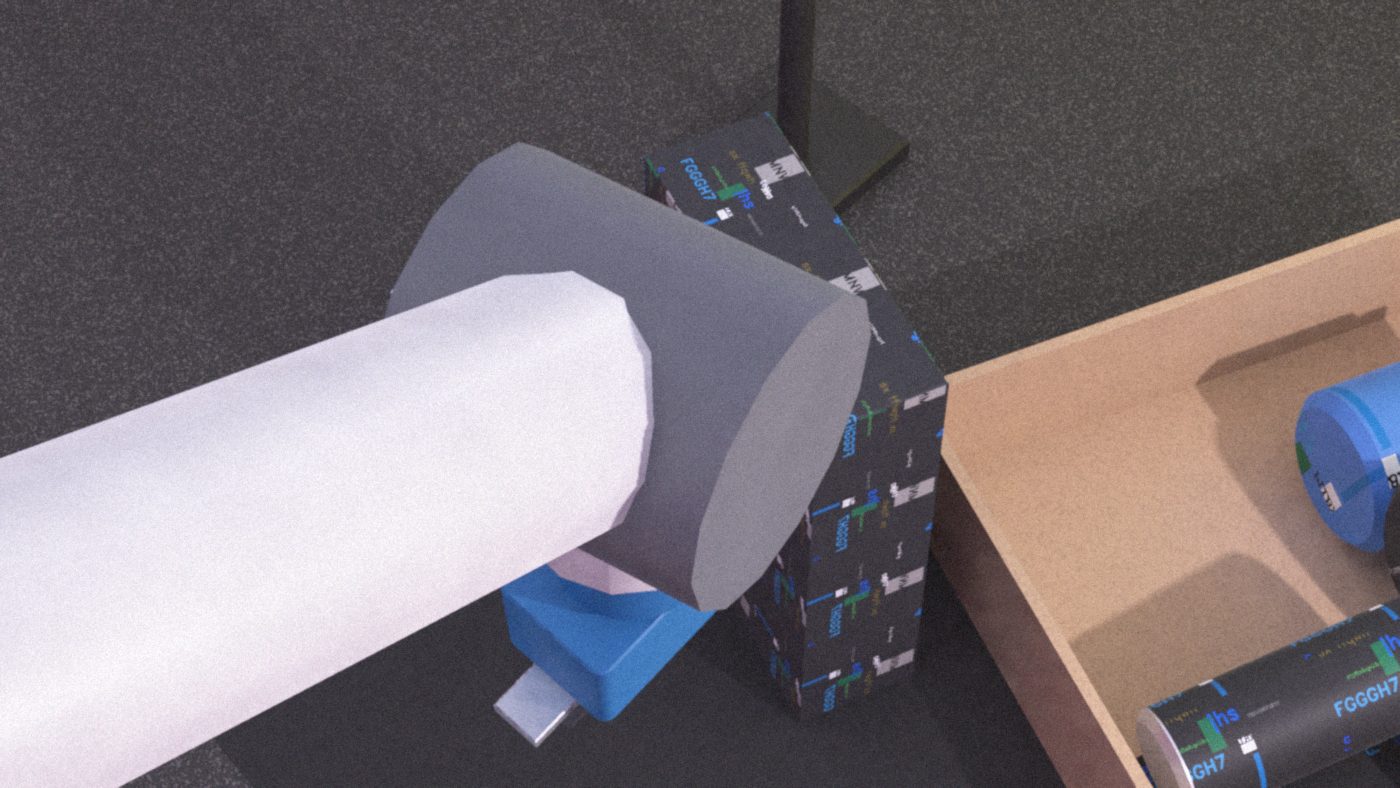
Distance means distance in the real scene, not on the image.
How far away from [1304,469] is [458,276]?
76.7 cm

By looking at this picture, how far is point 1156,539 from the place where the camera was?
130.5 cm

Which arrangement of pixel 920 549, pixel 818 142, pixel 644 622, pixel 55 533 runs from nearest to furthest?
pixel 55 533 < pixel 644 622 < pixel 920 549 < pixel 818 142

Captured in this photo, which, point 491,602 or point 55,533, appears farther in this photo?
point 491,602

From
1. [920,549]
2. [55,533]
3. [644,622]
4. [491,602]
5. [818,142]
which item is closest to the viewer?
[55,533]

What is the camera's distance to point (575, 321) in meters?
0.59

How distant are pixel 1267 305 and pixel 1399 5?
0.914 feet

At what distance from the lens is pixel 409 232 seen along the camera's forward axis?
1.42 metres

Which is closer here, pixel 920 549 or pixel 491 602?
pixel 920 549

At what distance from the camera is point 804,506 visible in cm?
66.9

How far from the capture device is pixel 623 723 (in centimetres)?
124.9

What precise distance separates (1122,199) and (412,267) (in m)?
0.86

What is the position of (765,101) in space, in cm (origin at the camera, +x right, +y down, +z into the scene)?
(3.4, -15.3, 145.6)

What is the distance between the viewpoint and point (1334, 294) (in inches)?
53.01

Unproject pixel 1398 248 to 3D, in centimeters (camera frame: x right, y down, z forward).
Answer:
(33.6, -7.0, 133.8)

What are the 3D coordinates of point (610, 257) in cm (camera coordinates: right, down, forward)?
(-2.0, -3.0, 61.8)

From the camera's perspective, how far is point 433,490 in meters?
0.54

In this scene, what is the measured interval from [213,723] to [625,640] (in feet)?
0.87

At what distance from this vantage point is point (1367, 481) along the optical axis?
1.25 metres

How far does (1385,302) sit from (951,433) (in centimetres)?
24.0

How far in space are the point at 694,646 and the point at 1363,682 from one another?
0.987 feet

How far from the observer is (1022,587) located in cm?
120.4
